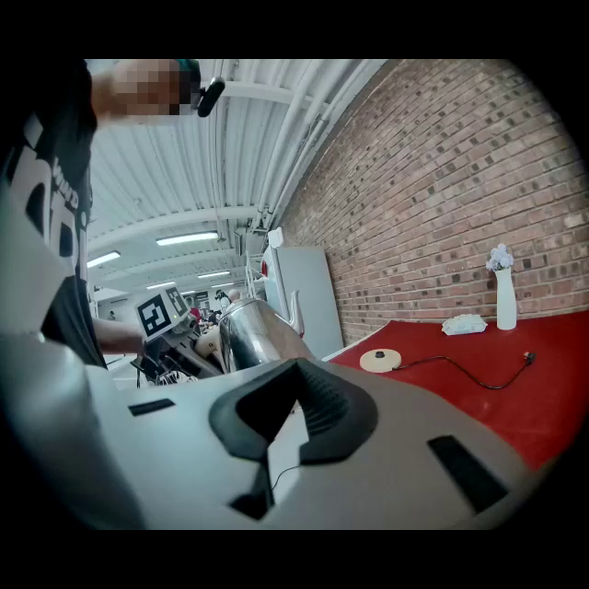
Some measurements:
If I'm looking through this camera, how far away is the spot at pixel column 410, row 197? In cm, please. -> 56.8 cm.
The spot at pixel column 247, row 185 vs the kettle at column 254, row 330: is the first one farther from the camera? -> Yes.
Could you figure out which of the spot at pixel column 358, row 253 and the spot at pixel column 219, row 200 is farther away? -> The spot at pixel column 219, row 200.
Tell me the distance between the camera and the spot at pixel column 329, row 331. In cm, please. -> 126.0 cm.
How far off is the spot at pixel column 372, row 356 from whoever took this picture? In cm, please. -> 48.2 cm.
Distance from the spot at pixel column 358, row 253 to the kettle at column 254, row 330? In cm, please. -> 107.6 cm.
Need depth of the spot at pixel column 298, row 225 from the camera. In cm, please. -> 185.5 cm.
